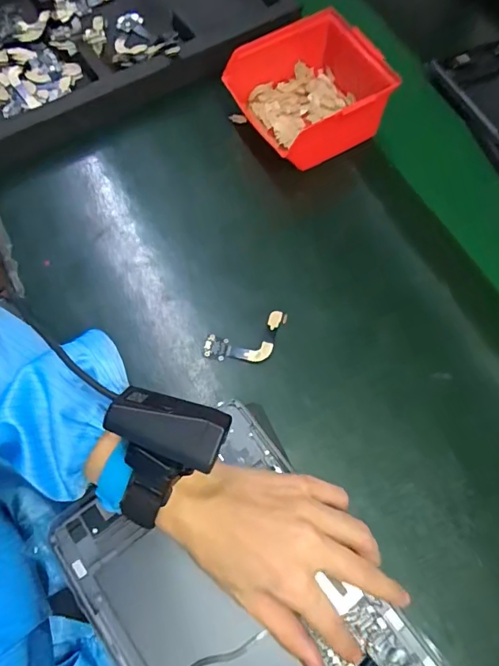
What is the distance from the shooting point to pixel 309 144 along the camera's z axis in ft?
1.386

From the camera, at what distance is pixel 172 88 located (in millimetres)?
483

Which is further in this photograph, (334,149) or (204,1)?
(204,1)

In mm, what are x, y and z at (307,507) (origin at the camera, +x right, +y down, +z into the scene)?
(37, 112, 286)

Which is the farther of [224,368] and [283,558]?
[224,368]

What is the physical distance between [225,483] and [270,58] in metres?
0.412

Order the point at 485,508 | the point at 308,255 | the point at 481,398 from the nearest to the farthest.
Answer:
1. the point at 485,508
2. the point at 481,398
3. the point at 308,255

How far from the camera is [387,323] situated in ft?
1.350

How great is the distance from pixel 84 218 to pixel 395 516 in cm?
38.0

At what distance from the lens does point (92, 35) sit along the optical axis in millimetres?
497

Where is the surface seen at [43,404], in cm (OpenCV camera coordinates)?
(-12.9, 4.5, 28.1)

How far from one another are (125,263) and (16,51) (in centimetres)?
27.2

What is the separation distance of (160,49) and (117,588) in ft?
1.667

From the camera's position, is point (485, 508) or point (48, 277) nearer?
point (485, 508)

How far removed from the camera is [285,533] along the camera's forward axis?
0.272 metres

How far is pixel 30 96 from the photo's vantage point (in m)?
0.466

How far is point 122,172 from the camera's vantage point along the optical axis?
0.457 m

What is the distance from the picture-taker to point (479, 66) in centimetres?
51.7

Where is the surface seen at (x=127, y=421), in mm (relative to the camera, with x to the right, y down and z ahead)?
(-71, 51, 260)

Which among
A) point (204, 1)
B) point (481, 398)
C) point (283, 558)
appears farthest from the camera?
point (204, 1)

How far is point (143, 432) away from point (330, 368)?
0.630 ft

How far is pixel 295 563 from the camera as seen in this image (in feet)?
0.856

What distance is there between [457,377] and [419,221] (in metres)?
0.158
